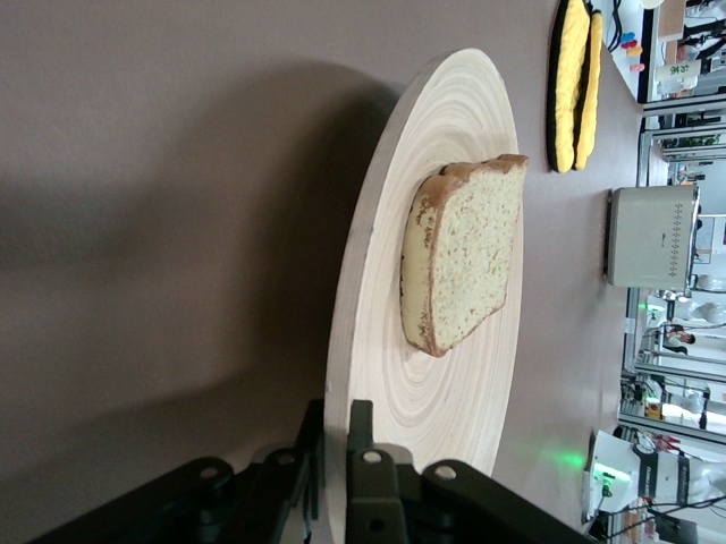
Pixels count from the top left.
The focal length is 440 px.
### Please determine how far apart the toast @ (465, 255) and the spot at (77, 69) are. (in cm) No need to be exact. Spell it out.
Nineteen centimetres.

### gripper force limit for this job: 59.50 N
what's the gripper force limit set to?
the gripper force limit is 59.50 N.

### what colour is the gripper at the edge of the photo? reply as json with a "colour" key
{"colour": "black"}

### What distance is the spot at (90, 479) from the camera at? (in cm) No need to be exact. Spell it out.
Fourteen centimetres.

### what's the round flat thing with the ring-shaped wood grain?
it's a wooden plate.

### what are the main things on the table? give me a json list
["bread slice", "round wooden plate", "yellow and black oven mitt", "toaster", "robot gripper"]

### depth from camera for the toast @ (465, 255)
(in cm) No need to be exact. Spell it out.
Twenty-four centimetres.

